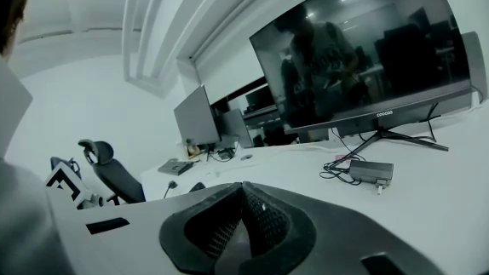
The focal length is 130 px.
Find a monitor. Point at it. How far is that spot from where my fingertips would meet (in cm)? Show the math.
Where the fingertips would meet: at (233, 181), depth ≈ 10.7 cm
Monitor: at (195, 119), depth ≈ 86.8 cm
Ahead = object depth − fingertip depth = 86.8 − 10.7 = 76.1 cm
Right of the fingertips ≈ -31.7 cm
Down from the fingertips ≈ -6.6 cm
Total distance = √(ahead² + right² + down²) = √(76.1² + (-31.7)² + (-6.6)²) = 82.7 cm
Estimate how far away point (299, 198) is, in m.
0.070
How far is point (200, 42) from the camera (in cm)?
112.1
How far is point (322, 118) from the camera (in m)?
0.333
